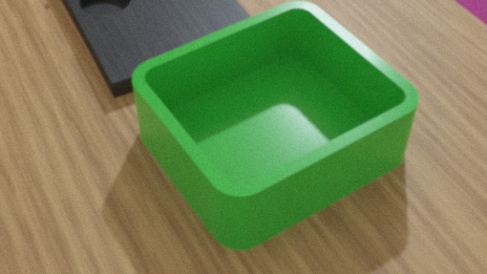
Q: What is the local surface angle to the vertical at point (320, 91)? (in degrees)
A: 90
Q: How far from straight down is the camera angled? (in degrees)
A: 42
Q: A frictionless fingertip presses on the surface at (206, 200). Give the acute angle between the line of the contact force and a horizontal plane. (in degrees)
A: 0
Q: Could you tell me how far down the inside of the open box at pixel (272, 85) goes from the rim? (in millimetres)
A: 34
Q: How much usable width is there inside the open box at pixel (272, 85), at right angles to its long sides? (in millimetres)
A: 85
